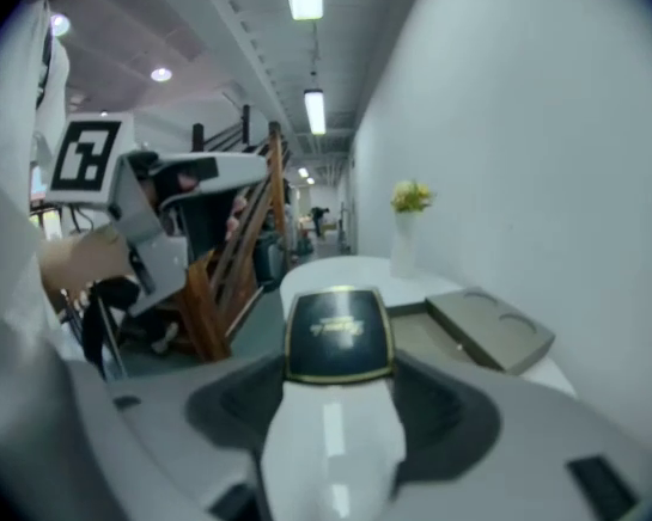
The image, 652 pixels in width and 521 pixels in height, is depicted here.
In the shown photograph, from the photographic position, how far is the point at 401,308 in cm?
39.0

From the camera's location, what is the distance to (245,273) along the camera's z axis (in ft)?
6.133

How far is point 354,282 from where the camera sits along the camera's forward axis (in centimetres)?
61.7

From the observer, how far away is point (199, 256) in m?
0.168

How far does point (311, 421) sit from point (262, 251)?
2.159 m

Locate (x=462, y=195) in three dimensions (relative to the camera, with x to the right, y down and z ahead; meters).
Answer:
(0.481, -0.237, 0.519)

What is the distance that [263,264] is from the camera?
2243 mm

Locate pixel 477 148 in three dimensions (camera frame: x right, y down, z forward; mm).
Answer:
(471, -359, 401)

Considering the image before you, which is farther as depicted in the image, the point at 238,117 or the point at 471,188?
the point at 238,117

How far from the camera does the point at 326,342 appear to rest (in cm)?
8.8

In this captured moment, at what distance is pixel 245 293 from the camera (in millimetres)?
1858

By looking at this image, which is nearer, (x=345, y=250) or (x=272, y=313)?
(x=272, y=313)

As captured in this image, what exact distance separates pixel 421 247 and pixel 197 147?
3.806m

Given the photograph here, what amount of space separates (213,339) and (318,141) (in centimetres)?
404.8

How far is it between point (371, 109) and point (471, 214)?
189.8 cm

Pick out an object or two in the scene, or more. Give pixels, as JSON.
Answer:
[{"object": "black compact", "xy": [336, 335]}]

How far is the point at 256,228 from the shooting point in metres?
2.160

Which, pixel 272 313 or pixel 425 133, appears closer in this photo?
pixel 425 133
